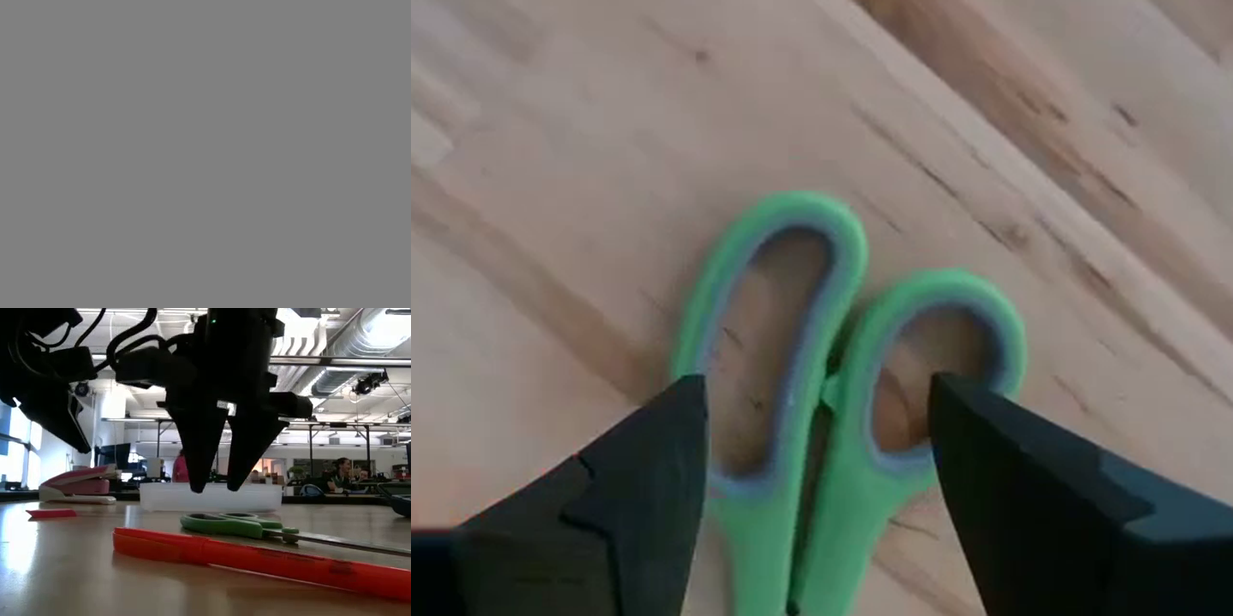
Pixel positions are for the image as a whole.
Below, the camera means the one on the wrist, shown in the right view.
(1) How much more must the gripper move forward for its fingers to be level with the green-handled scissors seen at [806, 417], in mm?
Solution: 21 mm
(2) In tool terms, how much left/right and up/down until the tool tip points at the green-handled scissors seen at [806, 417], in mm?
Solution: left 2 mm, down 16 mm
